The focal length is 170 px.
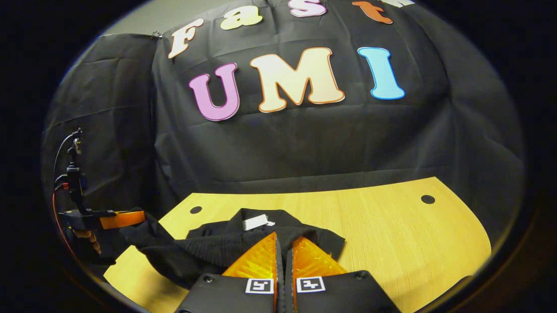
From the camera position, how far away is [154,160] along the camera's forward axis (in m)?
0.797

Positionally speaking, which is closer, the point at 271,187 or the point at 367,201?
the point at 367,201

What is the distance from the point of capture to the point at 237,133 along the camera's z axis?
2.530 feet

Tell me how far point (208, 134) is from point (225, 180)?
0.298 meters

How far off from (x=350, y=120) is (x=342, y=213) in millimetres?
440

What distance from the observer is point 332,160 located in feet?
2.397

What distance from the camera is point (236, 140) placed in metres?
0.786

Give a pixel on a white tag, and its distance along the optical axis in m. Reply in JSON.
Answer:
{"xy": [255, 222], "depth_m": 0.425}

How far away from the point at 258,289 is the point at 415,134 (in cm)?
88.3

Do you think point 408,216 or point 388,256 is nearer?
point 388,256

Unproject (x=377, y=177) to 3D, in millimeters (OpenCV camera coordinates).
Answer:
(493, 102, 719)

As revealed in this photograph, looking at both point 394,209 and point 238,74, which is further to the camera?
point 238,74

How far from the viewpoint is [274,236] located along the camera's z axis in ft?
0.412

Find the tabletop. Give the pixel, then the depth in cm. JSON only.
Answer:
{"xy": [389, 230], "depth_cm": 30.3}

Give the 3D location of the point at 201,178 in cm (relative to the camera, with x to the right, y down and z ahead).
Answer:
(-45.1, 13.4, 90.0)

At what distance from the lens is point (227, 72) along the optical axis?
678 mm

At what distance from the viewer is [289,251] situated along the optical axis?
0.336 feet

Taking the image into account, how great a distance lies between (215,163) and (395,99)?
3.129 ft

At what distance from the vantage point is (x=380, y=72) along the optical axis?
0.539 meters
